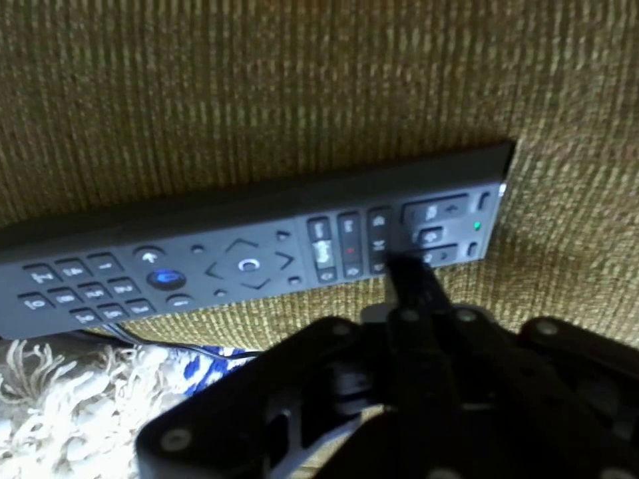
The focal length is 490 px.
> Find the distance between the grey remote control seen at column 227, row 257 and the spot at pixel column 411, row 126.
About 6.8cm.
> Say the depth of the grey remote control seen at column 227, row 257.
About 14.9cm.
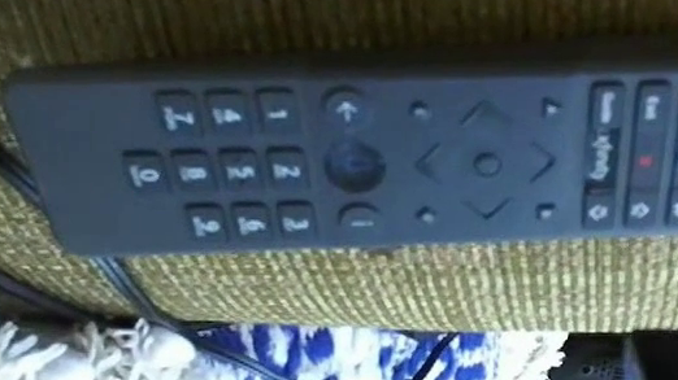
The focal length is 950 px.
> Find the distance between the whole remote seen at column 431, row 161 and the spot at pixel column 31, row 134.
About 7.8cm.
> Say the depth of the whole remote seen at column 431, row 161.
About 19.7cm.
